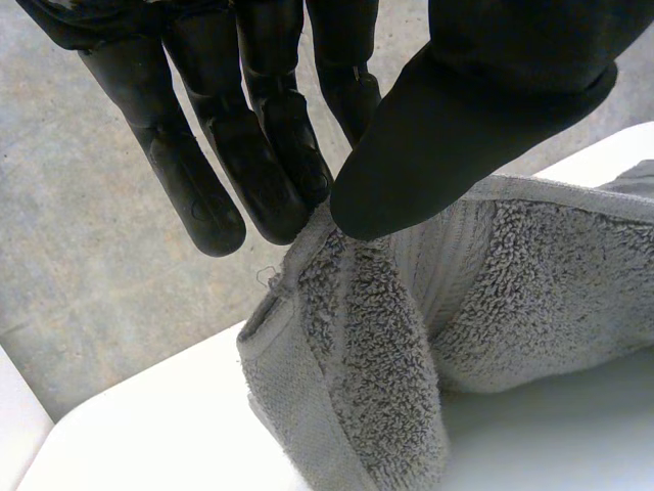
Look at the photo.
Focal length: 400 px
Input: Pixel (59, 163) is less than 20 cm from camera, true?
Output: No.
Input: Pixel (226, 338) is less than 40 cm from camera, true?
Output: No.
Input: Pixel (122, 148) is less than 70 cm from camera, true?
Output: Yes.
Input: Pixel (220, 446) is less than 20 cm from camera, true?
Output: No.
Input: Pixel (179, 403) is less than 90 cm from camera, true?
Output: Yes.
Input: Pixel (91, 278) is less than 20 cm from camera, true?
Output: No.
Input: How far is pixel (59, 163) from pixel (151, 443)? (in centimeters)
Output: Pixel (151, 443) lies at a distance from pixel (59, 163) of about 38.8 cm.
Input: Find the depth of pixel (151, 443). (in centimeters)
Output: The camera is separated from pixel (151, 443) by 40.4 cm.
